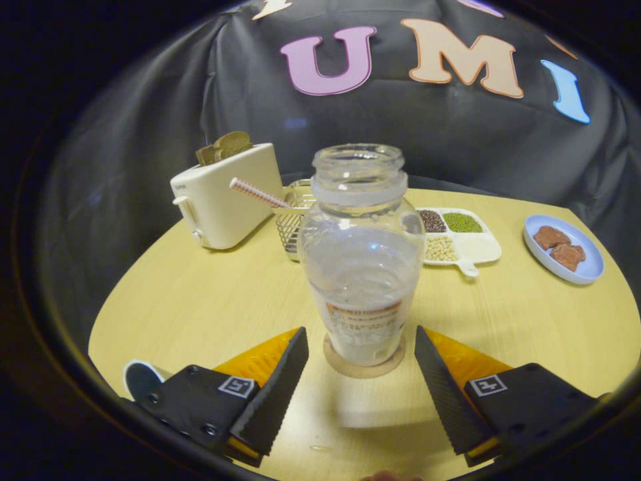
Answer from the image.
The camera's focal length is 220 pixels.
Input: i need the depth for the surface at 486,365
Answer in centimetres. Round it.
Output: 7
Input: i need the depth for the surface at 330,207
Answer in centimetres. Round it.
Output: 8
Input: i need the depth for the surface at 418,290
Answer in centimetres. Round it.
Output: 23
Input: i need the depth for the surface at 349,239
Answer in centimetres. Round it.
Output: 8
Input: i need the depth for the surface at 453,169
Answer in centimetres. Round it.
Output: 51
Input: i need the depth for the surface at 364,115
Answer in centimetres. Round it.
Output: 52
